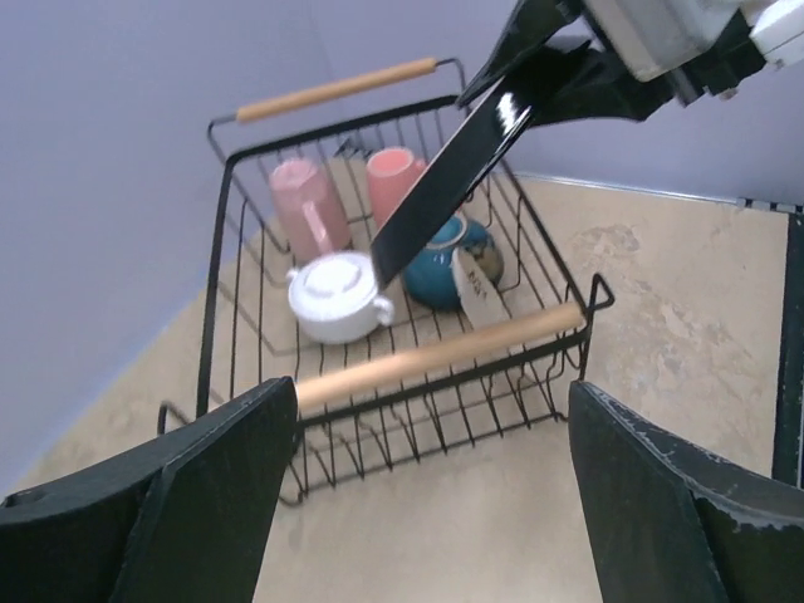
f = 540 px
Q: Quick check: is the dark glossy plate located at (459,165) within 10 millimetres of the gripper's aim line?
A: No
Q: I need the image direction: is the rack located at (440,354) up or down from the dark glossy plate located at (459,165) in this shot?
A: Down
Q: Would the fingertips overshoot the dark glossy plate located at (459,165) if the gripper advanced 67 millimetres?
A: No
Q: Is 80 millimetres forward too far, in the sense that the gripper's fingertips would go past the rack located at (440,354)?
A: No
